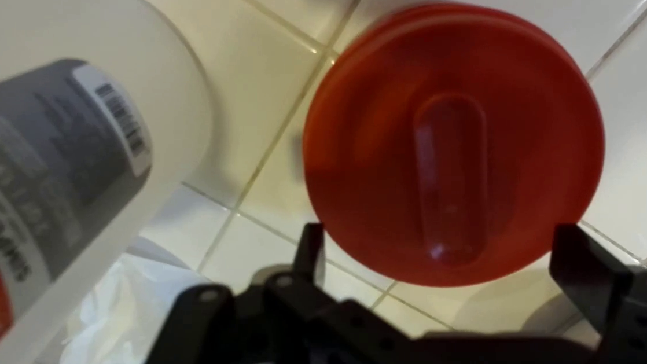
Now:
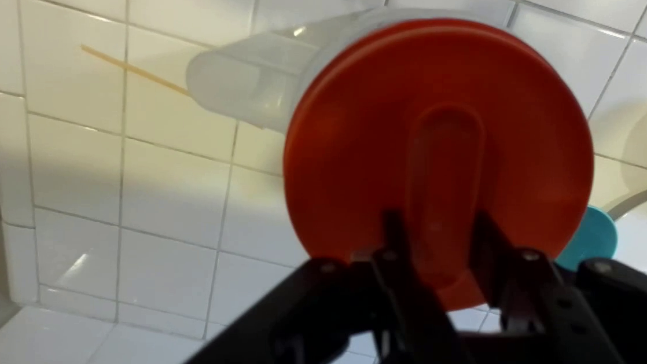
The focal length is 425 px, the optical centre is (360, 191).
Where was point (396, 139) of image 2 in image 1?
moved
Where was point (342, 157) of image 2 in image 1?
moved
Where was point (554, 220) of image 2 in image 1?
moved
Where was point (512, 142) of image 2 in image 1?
moved
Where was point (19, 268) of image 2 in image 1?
out of view
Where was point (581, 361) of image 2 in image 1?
on the gripper
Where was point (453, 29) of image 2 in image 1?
moved
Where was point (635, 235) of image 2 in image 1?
out of view
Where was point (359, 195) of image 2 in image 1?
moved
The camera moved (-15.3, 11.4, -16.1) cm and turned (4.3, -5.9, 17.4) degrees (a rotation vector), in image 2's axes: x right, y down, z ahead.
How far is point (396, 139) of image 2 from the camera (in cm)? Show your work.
Same point in image 1: it moved, so can't triangulate
Estimated depth ≈ 15.0 cm
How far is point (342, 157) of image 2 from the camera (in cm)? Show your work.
Same point in image 1: it moved, so can't triangulate
Estimated depth ≈ 15.4 cm
